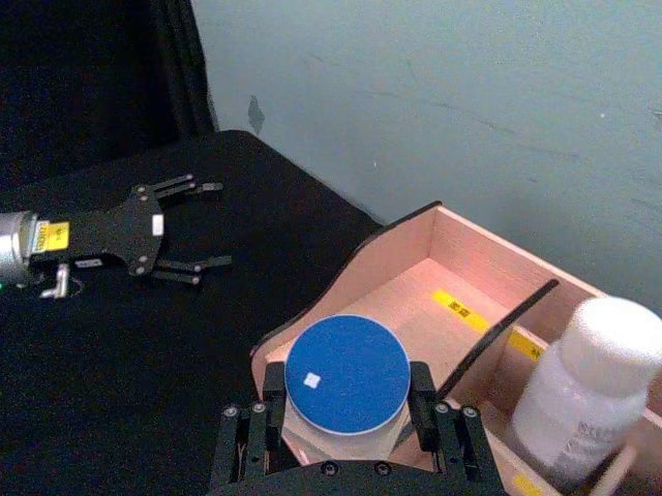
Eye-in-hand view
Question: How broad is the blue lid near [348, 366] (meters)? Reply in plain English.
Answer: The estimated width of the blue lid near [348, 366] is 0.046 m.

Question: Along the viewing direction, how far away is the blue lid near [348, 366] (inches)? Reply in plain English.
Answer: From the lens, the blue lid near [348, 366] is about 6.0 in away.

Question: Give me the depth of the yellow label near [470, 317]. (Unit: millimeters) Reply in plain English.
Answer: In this image, the depth of the yellow label near [470, 317] is roughly 310 mm.

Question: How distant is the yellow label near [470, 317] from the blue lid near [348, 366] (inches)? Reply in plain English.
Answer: A straight line from the blue lid near [348, 366] to the yellow label near [470, 317] would be 7.4 in long.

